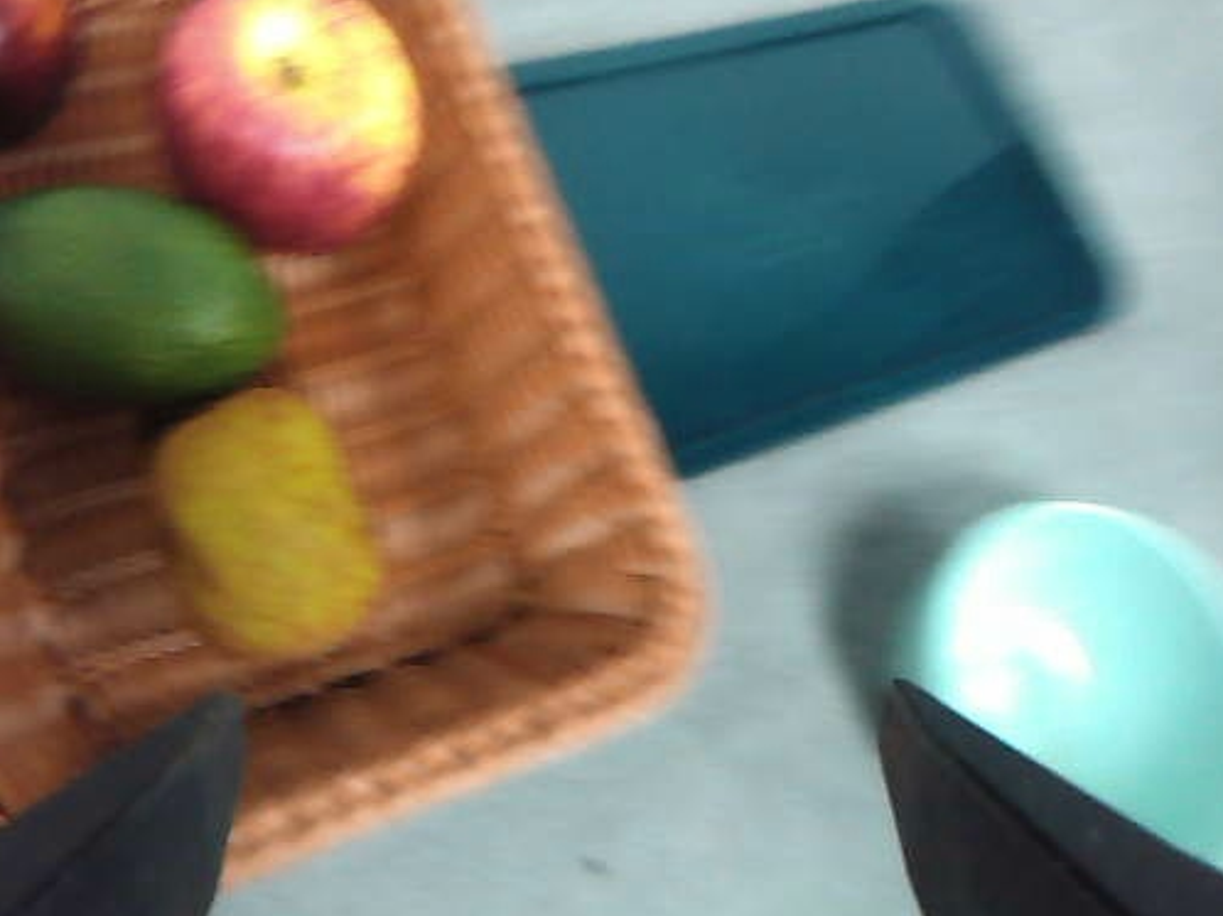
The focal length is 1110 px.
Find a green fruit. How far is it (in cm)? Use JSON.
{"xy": [109, 291], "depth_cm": 28.2}
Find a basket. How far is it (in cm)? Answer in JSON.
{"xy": [15, 632], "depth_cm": 29.1}
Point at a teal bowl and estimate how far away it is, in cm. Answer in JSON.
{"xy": [1074, 627], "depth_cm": 40.5}
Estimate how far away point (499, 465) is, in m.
0.340
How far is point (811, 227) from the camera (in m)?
0.435
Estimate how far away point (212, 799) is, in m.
0.112
